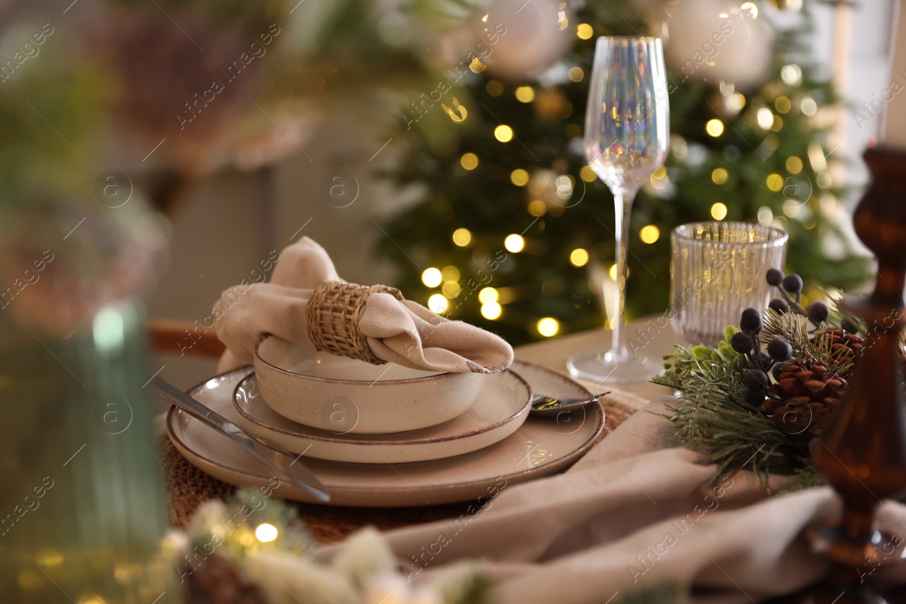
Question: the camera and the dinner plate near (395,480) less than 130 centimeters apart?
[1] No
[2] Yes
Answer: 2

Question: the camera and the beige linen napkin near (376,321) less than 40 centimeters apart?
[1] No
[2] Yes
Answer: 1

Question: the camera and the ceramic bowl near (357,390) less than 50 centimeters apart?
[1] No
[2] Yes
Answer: 1

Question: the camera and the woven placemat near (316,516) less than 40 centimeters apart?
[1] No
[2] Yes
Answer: 1

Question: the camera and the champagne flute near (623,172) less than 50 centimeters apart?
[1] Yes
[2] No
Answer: 2

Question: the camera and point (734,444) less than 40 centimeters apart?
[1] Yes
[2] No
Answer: 2

